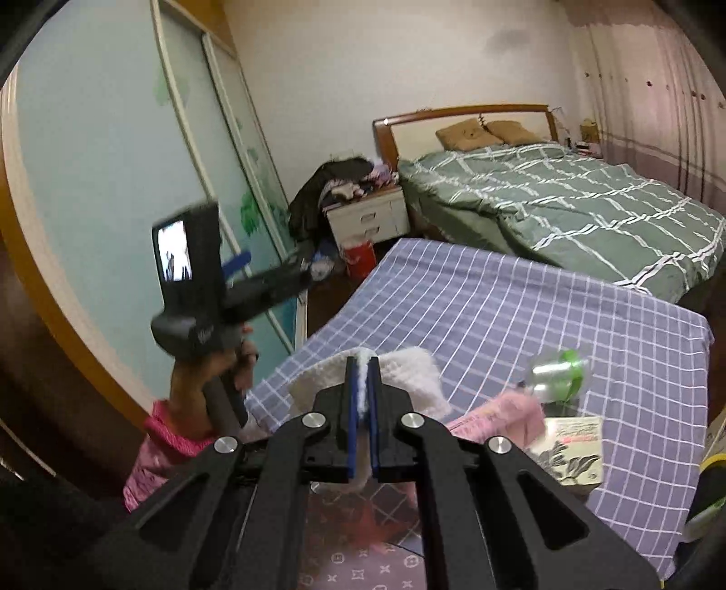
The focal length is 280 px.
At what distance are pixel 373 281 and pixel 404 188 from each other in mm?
1652

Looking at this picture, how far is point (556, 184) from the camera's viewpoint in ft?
3.89

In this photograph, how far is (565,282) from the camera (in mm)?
353

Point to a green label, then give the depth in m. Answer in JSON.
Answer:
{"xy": [560, 374], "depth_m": 0.222}

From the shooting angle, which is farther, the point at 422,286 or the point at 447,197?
the point at 447,197

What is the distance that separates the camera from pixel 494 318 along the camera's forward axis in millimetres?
372

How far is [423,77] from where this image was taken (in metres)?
1.78

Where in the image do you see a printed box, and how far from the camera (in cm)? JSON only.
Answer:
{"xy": [574, 446], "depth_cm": 16.9}

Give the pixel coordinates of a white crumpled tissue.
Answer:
[408, 370]

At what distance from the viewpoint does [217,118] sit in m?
1.08

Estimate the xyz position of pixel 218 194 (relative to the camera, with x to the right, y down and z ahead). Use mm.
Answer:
(-574, -412, 970)

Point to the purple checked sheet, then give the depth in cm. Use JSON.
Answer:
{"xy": [499, 317], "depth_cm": 36.9}

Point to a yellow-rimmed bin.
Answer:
[713, 459]

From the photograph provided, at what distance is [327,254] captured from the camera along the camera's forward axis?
2.10 metres

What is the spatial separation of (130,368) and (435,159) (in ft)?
7.02

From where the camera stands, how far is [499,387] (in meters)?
0.28

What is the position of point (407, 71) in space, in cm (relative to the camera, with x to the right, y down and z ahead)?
(39.4, -187.7, 173.9)

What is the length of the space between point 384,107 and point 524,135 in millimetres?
1254

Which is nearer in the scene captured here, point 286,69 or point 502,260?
point 502,260

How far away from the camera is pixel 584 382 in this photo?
0.701 ft

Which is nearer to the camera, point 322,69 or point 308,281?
point 308,281

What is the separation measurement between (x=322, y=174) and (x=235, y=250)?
3.981ft

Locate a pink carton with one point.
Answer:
[503,410]
